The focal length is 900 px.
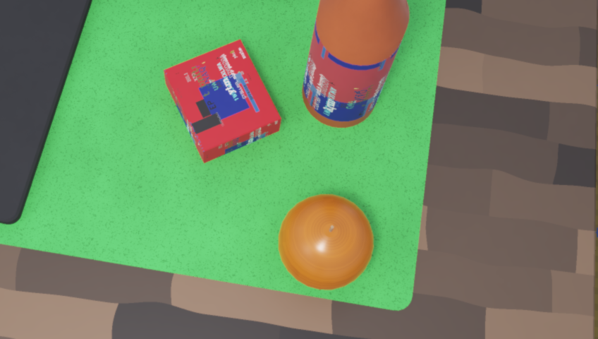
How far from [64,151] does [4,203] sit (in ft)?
0.215

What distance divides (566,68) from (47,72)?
459 millimetres

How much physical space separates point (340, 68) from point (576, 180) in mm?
252

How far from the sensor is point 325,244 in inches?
26.66

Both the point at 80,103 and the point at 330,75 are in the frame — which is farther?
the point at 80,103

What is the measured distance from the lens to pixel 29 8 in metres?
0.782

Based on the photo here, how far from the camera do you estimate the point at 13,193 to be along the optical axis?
2.389ft

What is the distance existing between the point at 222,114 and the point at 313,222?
129mm

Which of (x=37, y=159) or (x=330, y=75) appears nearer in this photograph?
(x=330, y=75)

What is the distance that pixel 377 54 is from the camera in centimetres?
64.8

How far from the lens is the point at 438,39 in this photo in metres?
0.817

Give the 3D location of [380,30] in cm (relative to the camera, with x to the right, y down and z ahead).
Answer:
(5.7, -9.7, 63.1)

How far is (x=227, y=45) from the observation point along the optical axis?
76.6 cm

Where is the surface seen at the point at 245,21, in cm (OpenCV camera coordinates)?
(-4.8, -13.2, 80.8)

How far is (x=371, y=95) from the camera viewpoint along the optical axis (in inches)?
28.75

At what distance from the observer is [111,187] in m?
0.749

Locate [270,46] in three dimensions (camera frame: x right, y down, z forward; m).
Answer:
(-0.025, -0.109, 0.802)

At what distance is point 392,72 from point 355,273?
203 mm

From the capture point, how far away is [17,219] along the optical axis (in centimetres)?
72.9

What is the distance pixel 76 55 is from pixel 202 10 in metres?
0.118
